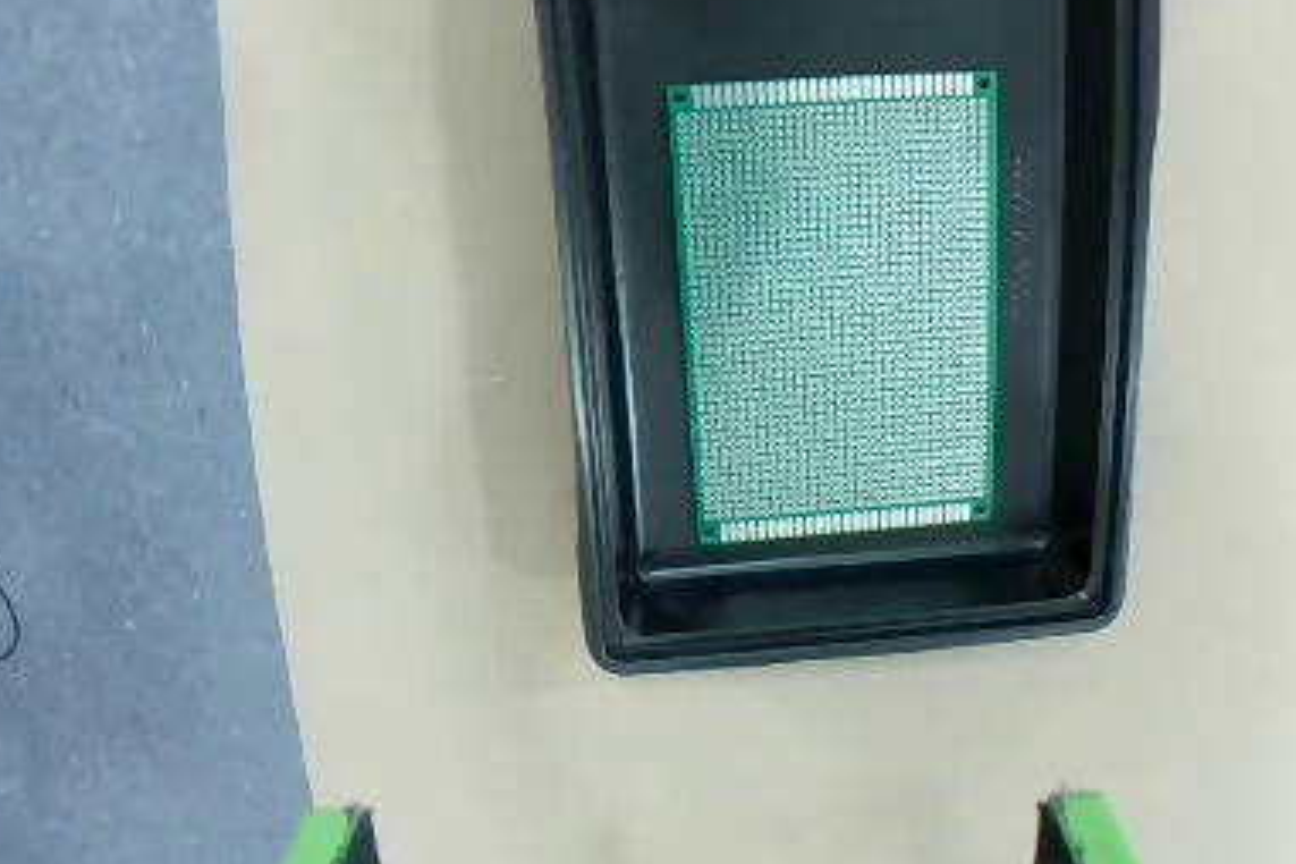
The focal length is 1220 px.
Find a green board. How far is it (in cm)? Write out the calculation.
Position in the image: (831, 195)
Edge pixels: (832, 80), (856, 532)
Apparent span = √((856 − 832)² + (532 − 80)²) = 453 px
True span ≈ 11.8 cm
Distance from the camera = focal length × true span / apparent span = 1220 × 11.8 / 453 = 31.8 cm
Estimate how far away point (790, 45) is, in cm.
27.6
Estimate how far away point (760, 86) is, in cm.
27.9
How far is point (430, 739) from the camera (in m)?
0.345
